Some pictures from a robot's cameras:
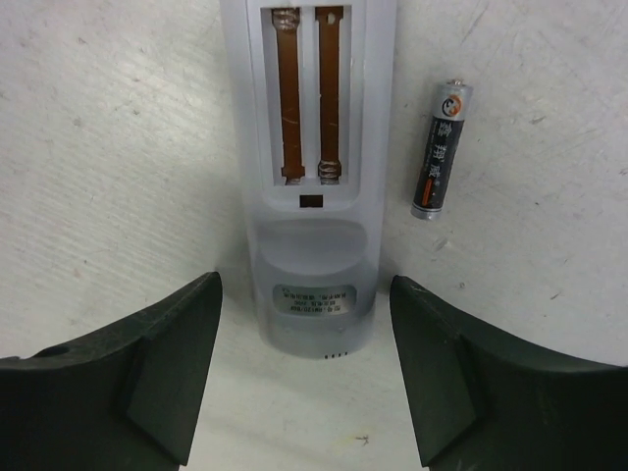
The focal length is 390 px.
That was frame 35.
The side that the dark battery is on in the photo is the right.
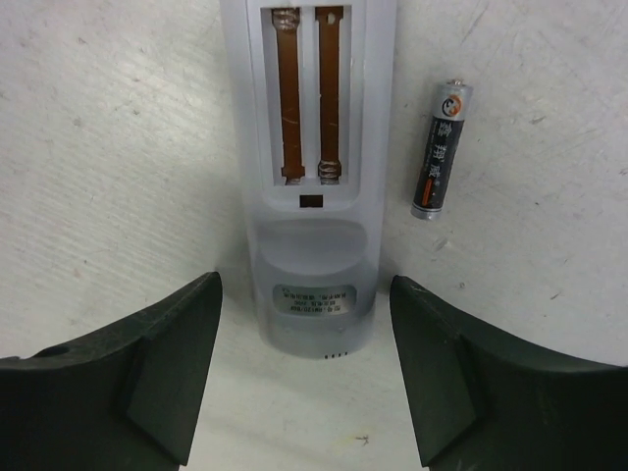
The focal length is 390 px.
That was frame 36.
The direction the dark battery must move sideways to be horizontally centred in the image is left.
